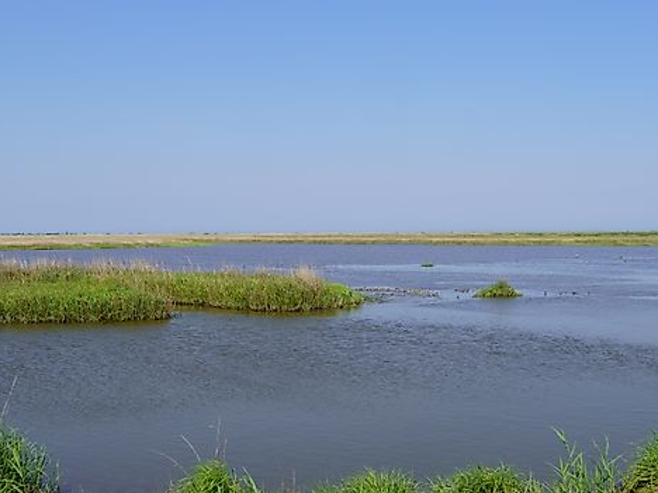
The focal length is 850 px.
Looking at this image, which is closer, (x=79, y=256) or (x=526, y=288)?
(x=526, y=288)

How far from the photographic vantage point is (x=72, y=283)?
3131 centimetres

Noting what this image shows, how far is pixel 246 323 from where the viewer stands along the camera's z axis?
90.6 ft

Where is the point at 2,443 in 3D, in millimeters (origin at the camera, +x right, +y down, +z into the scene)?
(-3502, 2132, 9506)

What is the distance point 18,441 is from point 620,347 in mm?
15717

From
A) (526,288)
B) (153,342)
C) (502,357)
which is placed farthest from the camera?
(526,288)

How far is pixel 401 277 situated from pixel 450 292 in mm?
11819

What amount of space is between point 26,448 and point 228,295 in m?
21.4

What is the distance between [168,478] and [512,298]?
26.4 m

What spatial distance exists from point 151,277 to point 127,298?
5567 millimetres

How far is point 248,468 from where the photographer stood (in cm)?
1086

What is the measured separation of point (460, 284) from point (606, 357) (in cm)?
2416

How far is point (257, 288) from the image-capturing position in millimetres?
31408

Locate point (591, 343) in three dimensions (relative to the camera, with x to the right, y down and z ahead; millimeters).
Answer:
(6935, 2564, 21926)

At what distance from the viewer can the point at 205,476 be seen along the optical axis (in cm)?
852

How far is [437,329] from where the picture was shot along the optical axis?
83.1 feet

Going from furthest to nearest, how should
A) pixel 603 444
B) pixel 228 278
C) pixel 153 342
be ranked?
pixel 228 278 > pixel 153 342 > pixel 603 444

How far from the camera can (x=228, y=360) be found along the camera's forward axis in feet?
66.7

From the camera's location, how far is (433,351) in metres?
21.0

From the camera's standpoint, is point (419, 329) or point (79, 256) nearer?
point (419, 329)

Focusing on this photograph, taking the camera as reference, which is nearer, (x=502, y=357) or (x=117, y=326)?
(x=502, y=357)

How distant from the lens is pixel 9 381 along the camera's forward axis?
17360mm

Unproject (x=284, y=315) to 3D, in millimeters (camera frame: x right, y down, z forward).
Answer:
(-1514, 2411, 29890)
